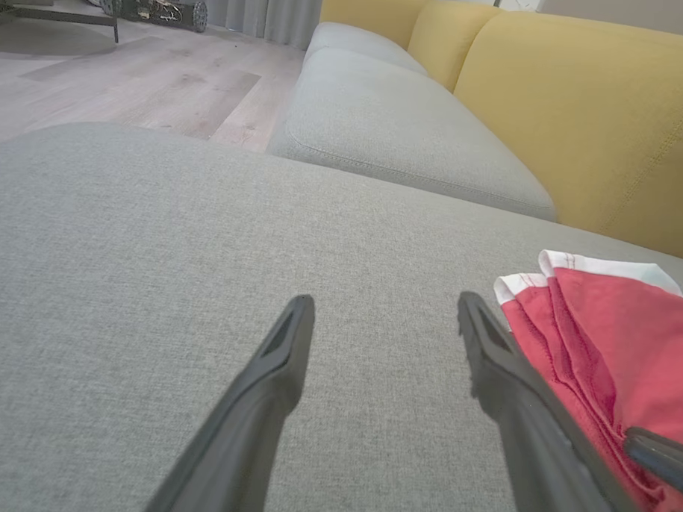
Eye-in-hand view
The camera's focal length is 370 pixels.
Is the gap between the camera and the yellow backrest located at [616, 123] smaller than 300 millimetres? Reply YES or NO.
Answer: NO
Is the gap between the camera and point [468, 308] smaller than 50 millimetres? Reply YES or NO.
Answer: NO
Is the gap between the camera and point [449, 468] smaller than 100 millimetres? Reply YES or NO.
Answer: NO
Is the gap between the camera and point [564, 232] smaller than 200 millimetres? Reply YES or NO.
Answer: NO
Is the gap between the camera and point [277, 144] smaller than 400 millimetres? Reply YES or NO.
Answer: NO
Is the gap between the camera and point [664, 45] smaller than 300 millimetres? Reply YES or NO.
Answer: NO
